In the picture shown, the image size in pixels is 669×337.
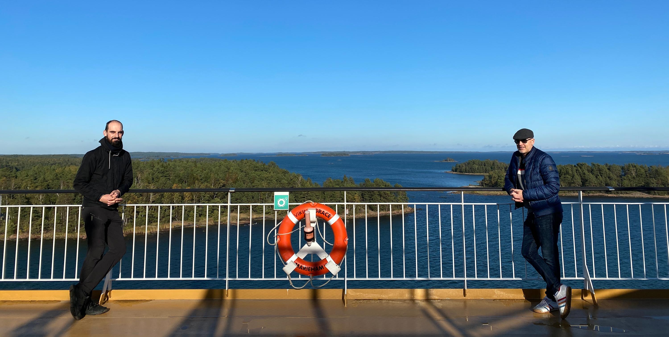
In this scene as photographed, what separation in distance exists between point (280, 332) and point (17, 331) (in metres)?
1.64

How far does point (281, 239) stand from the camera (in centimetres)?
333

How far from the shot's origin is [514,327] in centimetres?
268

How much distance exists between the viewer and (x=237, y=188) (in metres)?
3.55

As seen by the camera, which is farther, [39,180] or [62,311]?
[39,180]

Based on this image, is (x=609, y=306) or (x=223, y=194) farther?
(x=223, y=194)

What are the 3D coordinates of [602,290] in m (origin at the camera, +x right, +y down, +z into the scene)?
(2.04, 0.93, 3.19)

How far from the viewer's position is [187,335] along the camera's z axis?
8.36 feet

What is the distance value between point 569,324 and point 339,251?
163cm

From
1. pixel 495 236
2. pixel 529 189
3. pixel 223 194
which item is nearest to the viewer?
pixel 529 189

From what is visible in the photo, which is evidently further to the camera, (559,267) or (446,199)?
(446,199)

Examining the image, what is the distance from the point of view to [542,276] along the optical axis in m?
3.01

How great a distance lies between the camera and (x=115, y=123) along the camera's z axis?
2.83 metres

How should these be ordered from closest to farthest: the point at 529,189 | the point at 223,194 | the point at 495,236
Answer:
the point at 529,189 < the point at 495,236 < the point at 223,194

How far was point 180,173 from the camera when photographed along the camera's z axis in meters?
52.8

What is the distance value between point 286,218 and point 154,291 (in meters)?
1.16

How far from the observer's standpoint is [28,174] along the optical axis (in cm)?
4359

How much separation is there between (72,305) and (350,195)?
18.5m

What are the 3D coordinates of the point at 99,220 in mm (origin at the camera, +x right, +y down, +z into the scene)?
(-1559, 346, 2779)

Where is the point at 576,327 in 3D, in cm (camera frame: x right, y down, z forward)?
(154, 101, 266)

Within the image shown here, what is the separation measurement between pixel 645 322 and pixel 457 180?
71.5 m

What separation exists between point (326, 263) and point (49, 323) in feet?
6.21

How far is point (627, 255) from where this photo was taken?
18906 mm
